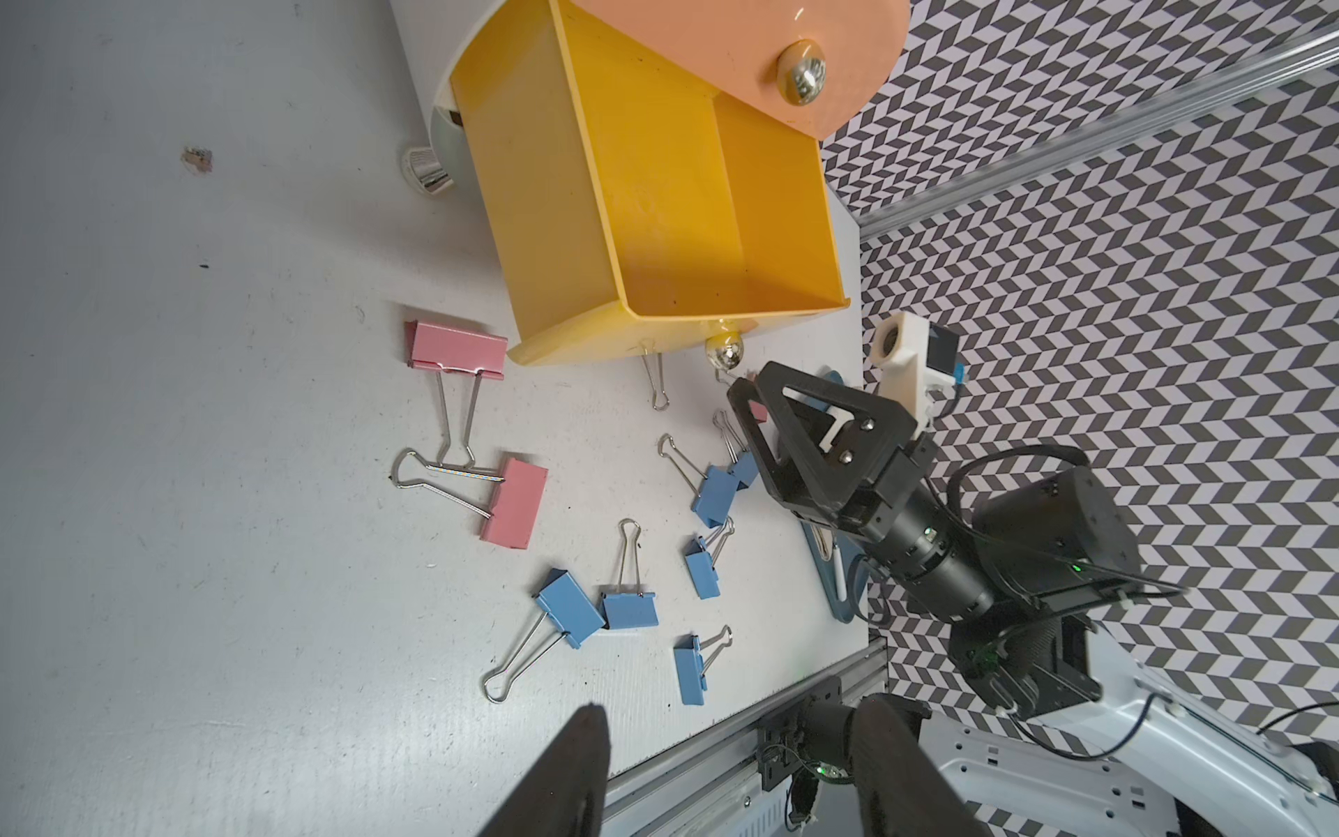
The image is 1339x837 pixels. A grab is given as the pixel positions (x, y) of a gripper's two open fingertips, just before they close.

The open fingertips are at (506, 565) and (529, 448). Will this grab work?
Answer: Yes

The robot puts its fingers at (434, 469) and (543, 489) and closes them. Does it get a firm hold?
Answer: Yes

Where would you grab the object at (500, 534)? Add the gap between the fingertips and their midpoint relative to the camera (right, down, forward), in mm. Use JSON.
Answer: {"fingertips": [[468, 453], [541, 555]], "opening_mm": 82, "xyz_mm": [-133, 36, 306]}

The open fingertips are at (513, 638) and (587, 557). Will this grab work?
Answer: Yes

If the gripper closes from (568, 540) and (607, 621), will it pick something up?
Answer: No

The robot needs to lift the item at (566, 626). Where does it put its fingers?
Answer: [[539, 564], [584, 648]]

